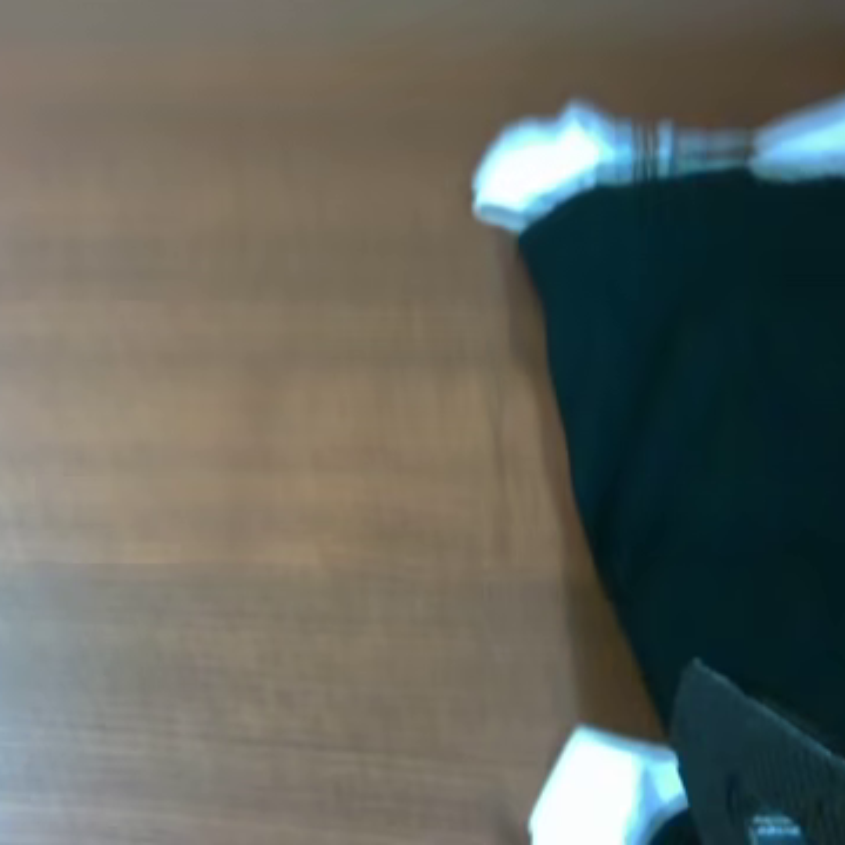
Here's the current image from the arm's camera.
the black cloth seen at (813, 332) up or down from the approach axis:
down
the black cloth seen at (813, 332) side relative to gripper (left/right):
right
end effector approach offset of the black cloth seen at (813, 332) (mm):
251
